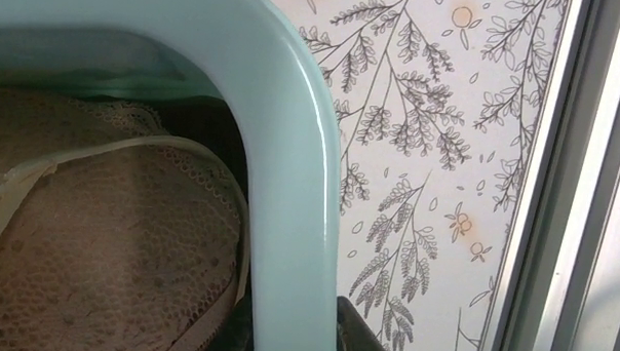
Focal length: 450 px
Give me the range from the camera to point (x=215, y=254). About 10.2 cm from the camera.
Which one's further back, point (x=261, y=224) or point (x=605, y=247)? Point (x=605, y=247) is further away.
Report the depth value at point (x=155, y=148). It's roughly 10.2 cm from the lens.
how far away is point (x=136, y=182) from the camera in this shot The camera is 10.0 cm from point (x=136, y=182).
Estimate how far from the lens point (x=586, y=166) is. It's about 21.2 cm away.
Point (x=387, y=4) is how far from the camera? Roughly 19.7 cm.
